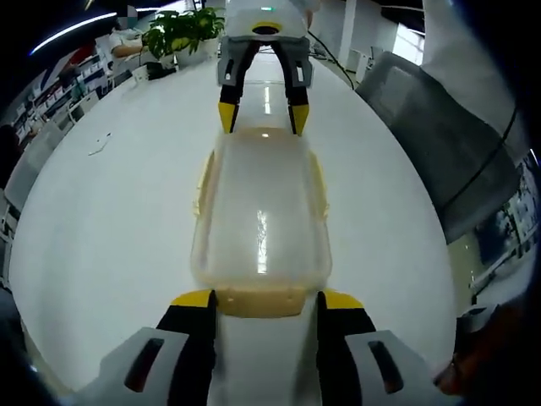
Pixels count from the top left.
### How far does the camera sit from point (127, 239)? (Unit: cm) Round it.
I'd say 14 cm.

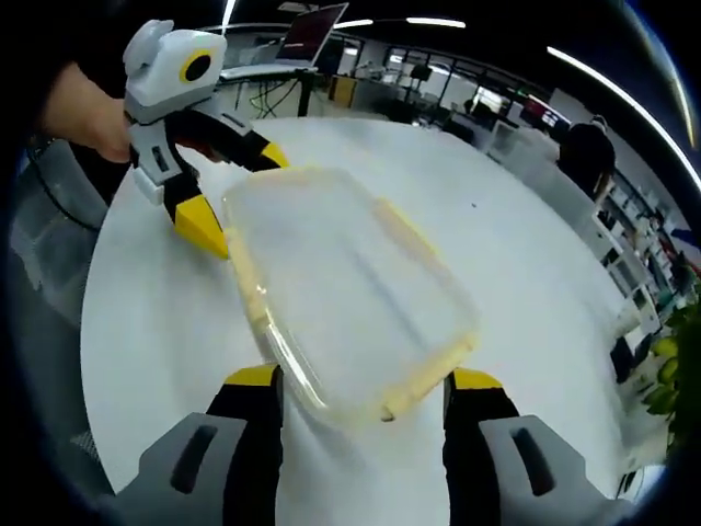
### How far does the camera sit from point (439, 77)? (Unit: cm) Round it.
I'd say 355 cm.

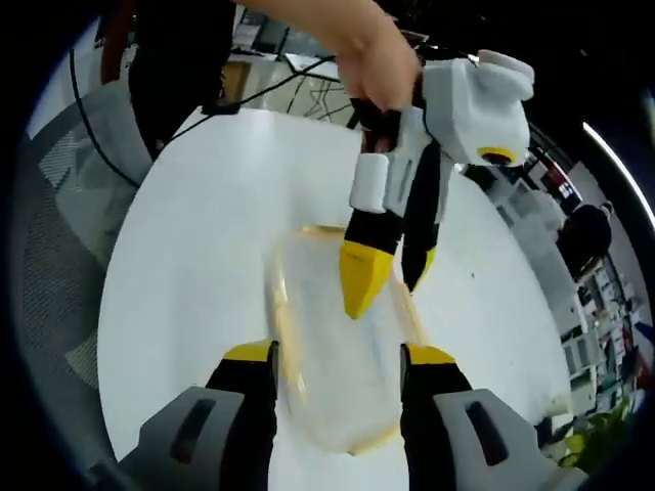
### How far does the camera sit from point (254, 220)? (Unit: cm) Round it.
I'd say 26 cm.

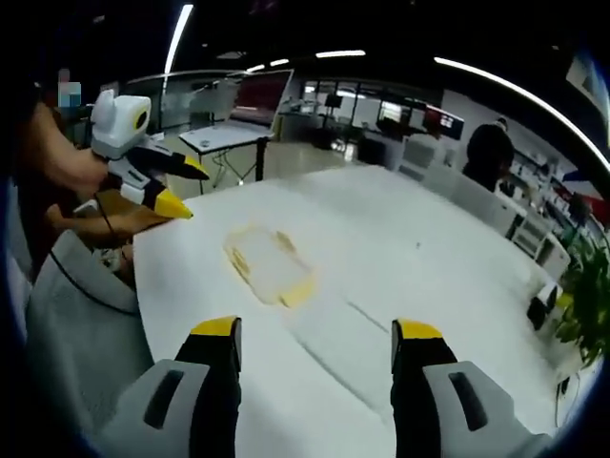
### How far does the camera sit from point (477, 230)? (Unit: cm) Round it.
I'd say 64 cm.

